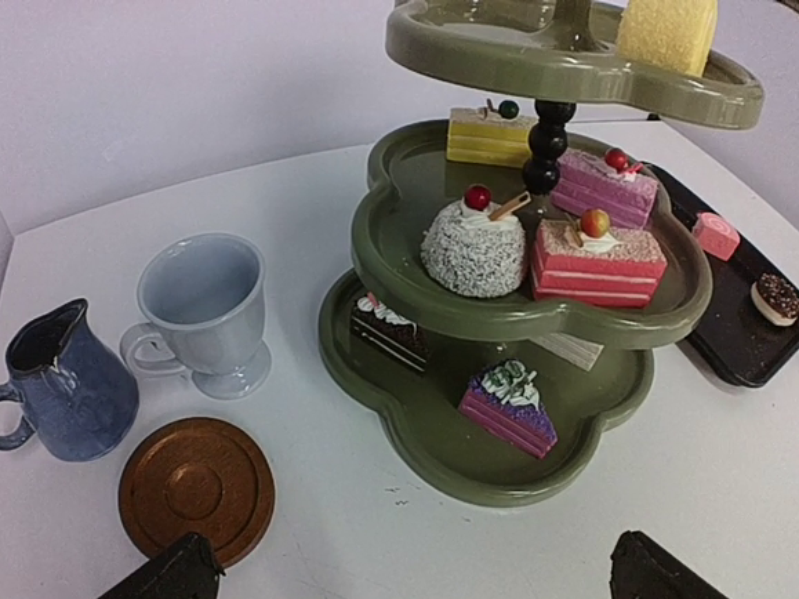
In image terms, the vertical direction the olive-green three-tier stand seen at (548, 48) must move to reach the brown saucer seen at (199, 475) is down.
Pushing the brown saucer seen at (199, 475) to the olive-green three-tier stand seen at (548, 48) moves it, in depth from the camera, closer
Measured against the brown saucer seen at (199, 475), the olive-green three-tier stand seen at (548, 48) falls to the right in the image.
Keeping the gripper fixed, to line up with it the dark-blue cup would have to be pushed in this view to the right.
the olive-green three-tier stand seen at (548, 48) is the destination; in depth from the camera, the dark-blue cup goes closer
The vertical direction in the picture that takes the dark-blue cup to the olive-green three-tier stand seen at (548, 48) is up.
